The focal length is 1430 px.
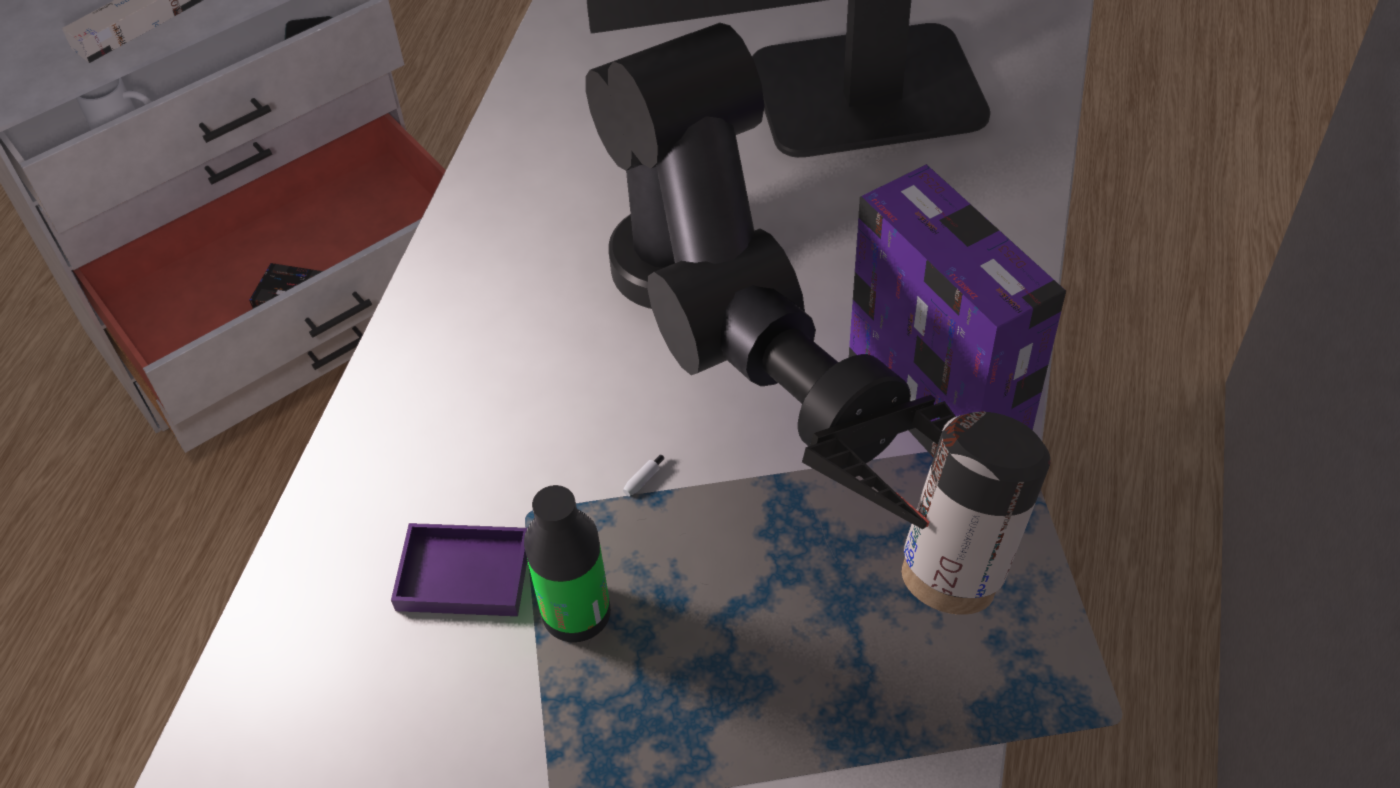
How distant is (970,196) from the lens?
1370 millimetres

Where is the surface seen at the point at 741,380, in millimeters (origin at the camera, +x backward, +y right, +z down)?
(-1240, 36, -12)

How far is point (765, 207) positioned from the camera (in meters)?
1.37

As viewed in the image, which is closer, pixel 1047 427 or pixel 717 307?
pixel 717 307

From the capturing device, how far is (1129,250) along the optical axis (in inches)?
101.93

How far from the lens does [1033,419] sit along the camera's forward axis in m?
1.14

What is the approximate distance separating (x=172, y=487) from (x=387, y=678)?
141.4 cm

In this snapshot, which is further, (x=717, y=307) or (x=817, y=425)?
(x=717, y=307)

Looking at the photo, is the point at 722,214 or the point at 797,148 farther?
the point at 797,148

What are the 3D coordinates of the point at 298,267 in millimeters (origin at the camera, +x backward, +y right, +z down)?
(-2215, -621, -196)

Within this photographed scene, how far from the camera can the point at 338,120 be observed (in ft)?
7.32

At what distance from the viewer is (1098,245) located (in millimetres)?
2599

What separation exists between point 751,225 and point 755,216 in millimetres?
275

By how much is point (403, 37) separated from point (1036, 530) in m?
2.29

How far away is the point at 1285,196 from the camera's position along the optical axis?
2.66 meters

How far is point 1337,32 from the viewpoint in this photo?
2948 mm

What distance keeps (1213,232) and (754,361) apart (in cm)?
181.9

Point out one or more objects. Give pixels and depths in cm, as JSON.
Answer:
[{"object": "jar", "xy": [974, 511], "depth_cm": 89.4}, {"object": "tray", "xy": [461, 570], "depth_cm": 112.7}]
